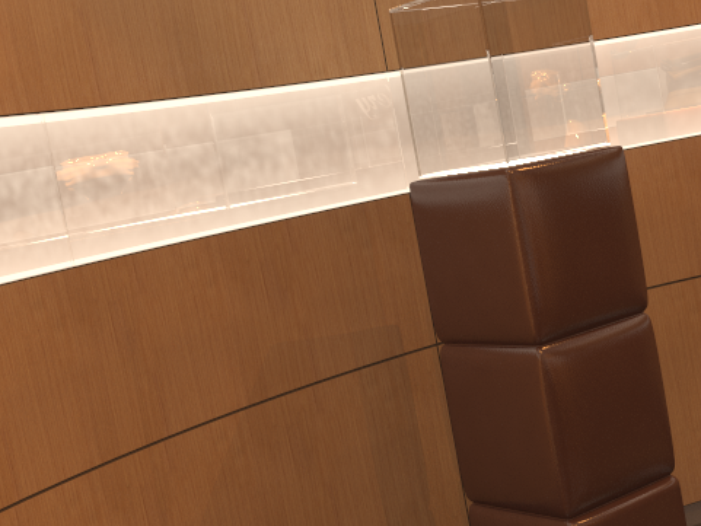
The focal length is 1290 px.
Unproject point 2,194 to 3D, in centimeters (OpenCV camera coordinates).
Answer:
(-85, -17, 323)

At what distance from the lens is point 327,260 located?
160 inches

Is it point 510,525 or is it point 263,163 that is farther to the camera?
point 263,163

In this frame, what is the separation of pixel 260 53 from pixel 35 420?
1.34 meters

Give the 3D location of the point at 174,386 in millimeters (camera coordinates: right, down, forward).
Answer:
(-486, 343, 3629)

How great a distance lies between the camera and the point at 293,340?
3.97 meters

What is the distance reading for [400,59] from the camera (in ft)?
12.3

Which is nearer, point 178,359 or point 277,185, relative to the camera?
point 178,359

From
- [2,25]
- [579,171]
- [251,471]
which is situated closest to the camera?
[2,25]

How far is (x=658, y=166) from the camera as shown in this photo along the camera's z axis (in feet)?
15.3

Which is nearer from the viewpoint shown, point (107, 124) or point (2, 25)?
point (2, 25)

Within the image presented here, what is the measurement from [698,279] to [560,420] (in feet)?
4.92

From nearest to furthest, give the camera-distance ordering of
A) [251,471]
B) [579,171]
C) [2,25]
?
1. [2,25]
2. [579,171]
3. [251,471]

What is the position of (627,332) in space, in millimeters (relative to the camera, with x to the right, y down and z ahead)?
(786, 199, 3625)

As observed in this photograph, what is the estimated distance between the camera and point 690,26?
15.4 feet

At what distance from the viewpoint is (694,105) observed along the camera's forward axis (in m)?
4.70

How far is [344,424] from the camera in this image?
408cm

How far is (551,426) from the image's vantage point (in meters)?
3.47

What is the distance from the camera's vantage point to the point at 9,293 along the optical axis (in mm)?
3207

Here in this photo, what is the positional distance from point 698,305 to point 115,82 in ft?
7.69

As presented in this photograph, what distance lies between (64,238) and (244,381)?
73 cm

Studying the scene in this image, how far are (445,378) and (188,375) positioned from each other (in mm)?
745

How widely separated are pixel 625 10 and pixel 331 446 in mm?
1909
